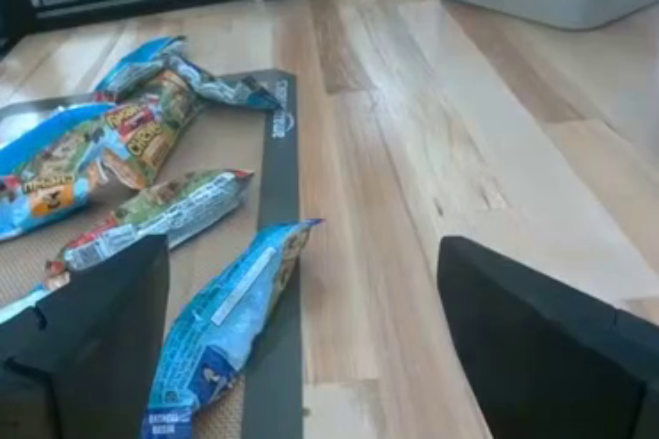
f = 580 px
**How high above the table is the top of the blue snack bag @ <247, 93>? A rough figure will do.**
About 0.04m

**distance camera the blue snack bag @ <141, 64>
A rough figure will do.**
About 0.48m

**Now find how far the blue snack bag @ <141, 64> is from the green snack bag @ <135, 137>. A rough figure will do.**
About 0.10m

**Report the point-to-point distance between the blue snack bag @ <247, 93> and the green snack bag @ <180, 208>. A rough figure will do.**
About 0.15m

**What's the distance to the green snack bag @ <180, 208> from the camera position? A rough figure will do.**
About 0.33m

